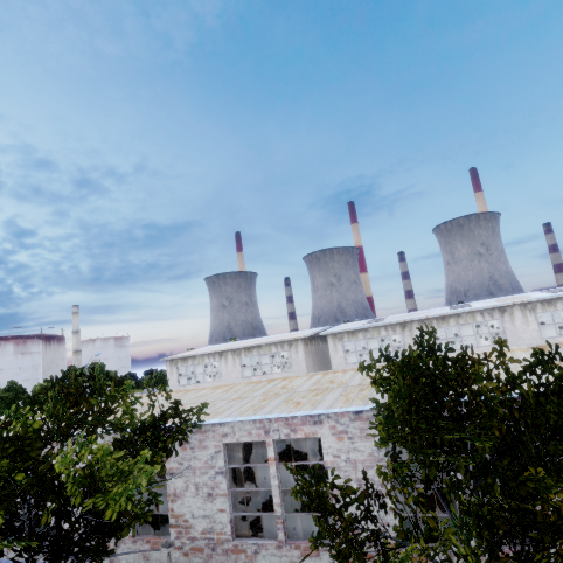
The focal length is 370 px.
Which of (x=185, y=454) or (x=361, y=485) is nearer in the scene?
(x=361, y=485)

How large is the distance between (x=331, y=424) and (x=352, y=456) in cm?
110

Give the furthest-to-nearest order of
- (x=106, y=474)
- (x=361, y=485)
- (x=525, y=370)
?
(x=361, y=485) > (x=106, y=474) > (x=525, y=370)

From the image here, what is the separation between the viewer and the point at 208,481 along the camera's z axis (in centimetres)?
1353

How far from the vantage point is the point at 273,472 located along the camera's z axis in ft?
41.1

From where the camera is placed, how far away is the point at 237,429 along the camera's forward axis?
523 inches

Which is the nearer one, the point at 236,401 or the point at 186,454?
the point at 186,454

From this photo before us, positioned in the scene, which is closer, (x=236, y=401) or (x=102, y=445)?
(x=102, y=445)

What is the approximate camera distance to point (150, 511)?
987cm

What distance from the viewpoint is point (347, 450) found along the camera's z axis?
1159 centimetres

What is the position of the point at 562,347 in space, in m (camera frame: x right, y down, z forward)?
(10.75, 2.58, 13.52)

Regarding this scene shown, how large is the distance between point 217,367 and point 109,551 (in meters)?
44.0

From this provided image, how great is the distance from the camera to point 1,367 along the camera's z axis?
80.3m

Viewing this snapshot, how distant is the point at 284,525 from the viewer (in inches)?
484

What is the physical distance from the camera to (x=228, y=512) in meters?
13.1

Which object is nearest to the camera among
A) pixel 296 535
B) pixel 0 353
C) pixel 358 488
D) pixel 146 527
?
pixel 358 488

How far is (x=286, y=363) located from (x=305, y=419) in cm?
4244

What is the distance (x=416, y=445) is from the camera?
579cm

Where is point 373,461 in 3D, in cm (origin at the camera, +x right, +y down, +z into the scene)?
(283, 552, 1124)

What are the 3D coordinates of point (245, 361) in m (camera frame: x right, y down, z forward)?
(-5.08, 12.24, 56.86)

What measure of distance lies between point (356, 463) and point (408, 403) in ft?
23.3

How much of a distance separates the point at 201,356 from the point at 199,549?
2806cm

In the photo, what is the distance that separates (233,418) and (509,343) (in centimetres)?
2525
